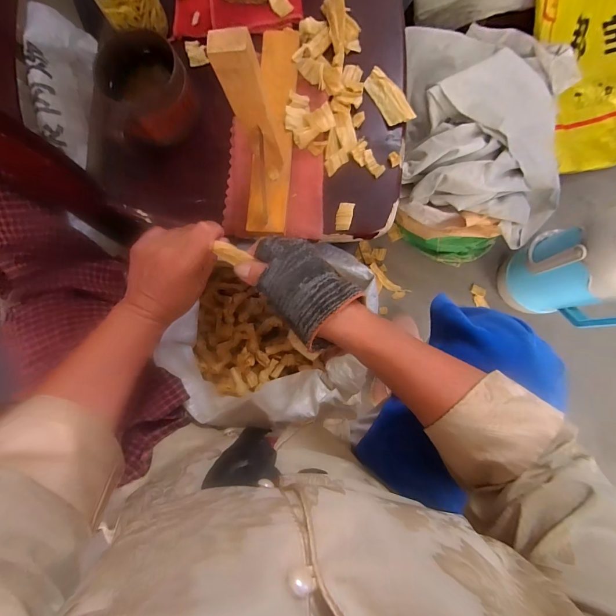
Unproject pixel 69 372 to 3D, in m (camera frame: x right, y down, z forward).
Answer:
(-0.215, 0.059, 0.297)

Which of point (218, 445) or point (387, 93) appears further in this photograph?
point (387, 93)

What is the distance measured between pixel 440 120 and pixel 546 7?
0.35m

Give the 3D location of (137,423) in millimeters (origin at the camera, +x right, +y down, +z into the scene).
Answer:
(-201, 136, 386)

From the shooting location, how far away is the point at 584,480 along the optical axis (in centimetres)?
22.2

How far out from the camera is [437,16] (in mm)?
771

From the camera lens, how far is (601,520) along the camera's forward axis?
203 mm

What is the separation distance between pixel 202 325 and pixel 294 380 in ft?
0.63

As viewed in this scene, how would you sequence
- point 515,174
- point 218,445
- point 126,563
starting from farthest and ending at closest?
point 515,174 > point 218,445 > point 126,563

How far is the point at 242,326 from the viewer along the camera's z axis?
0.59 m

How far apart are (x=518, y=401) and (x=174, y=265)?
326 mm

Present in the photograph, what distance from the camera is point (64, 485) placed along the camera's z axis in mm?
255

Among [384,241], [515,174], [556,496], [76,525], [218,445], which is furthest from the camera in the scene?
[384,241]

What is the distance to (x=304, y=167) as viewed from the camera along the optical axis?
416mm

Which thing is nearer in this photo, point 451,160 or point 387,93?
point 387,93

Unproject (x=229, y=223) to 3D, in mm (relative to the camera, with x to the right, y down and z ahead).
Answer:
(-99, -106, 412)

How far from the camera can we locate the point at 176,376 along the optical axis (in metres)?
0.45

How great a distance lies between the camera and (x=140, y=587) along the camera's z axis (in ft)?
0.56

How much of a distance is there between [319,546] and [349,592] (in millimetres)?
22

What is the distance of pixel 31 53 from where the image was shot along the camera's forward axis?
1.793 ft

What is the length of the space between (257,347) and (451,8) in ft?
2.89

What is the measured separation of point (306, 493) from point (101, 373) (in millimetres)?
229

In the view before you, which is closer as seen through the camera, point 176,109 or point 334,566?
point 334,566
